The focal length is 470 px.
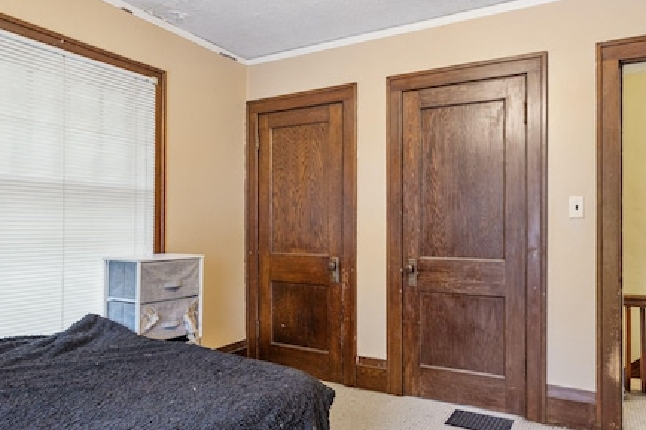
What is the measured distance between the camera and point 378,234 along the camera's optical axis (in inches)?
123

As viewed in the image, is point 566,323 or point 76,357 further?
point 566,323

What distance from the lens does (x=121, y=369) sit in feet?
6.00

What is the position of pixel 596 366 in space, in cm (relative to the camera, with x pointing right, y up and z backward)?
(148, -82, -239)

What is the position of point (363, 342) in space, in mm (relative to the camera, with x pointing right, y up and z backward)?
(287, -874, -3169)

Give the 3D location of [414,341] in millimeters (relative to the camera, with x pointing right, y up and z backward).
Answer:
(600, -823, -2989)

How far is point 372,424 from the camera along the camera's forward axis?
8.51ft

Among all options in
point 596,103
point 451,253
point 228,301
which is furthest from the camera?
point 228,301

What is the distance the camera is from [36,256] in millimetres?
2526

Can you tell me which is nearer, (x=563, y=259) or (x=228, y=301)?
(x=563, y=259)

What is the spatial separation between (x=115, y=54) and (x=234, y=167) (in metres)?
1.09

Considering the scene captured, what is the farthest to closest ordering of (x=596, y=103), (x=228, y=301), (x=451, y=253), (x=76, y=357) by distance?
(x=228, y=301)
(x=451, y=253)
(x=596, y=103)
(x=76, y=357)

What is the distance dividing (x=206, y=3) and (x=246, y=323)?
2247 millimetres

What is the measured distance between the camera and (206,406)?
1463 millimetres

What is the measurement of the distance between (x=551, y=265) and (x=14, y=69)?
9.68 ft

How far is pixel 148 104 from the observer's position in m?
3.06

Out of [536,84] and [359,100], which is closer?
[536,84]

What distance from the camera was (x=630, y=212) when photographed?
12.5 ft

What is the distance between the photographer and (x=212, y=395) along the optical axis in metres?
1.56

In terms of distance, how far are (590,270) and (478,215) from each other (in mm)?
685

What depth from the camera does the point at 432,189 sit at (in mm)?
2938

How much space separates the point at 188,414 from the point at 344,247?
6.40 ft

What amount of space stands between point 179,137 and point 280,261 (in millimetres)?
1112
